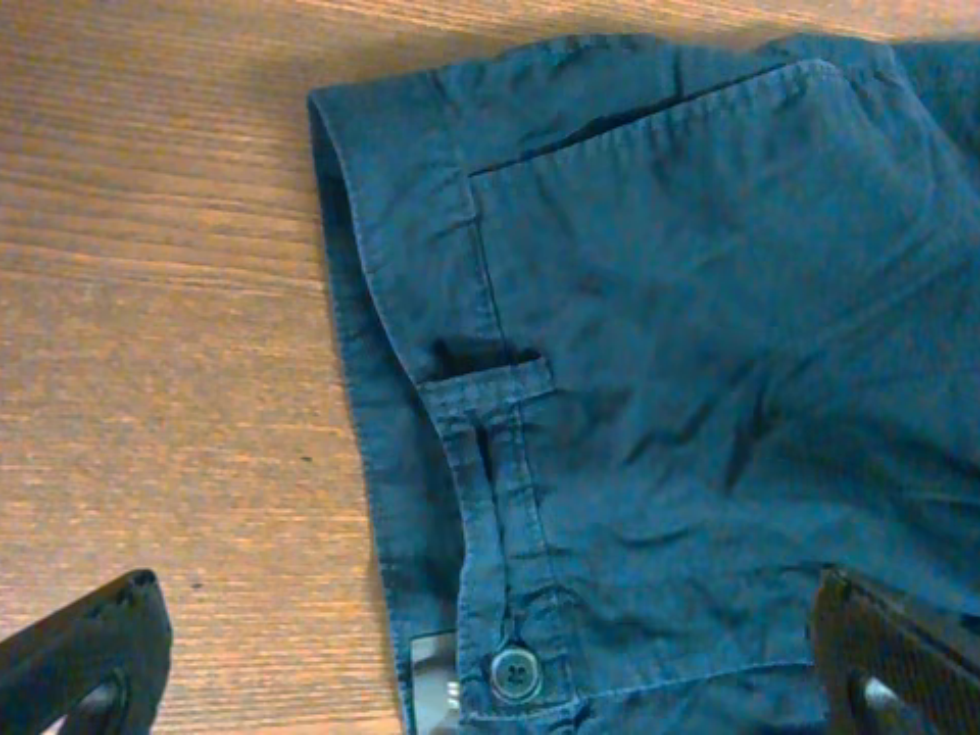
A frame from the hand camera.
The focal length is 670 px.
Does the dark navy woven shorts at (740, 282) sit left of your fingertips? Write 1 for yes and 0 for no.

0

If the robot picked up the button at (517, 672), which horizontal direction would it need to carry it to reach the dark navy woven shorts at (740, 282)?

right

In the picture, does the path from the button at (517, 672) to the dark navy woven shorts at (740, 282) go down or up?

up

